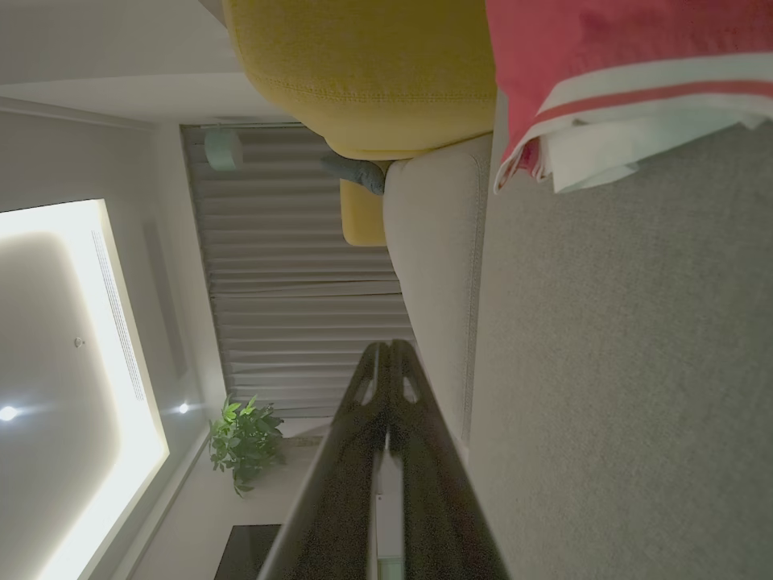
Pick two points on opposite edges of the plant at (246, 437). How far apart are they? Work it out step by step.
Actual span ≈ 71.2 cm
Edges: (214, 465), (273, 416)
Span in pixels = √((273 - 214)² + (465 - 416)²) = 77 px
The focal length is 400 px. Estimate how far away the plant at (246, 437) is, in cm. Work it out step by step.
Depth = focal length × actual span / span in pixels = 400 × 71.2 / 77 = 369.9 cm
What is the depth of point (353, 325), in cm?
411.9
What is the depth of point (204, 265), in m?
3.847
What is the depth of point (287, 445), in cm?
388.2
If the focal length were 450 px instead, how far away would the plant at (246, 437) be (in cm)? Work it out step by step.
Depth = focal length × actual span / span in pixels = 450 × 71.2 / 77 = 416.1 cm
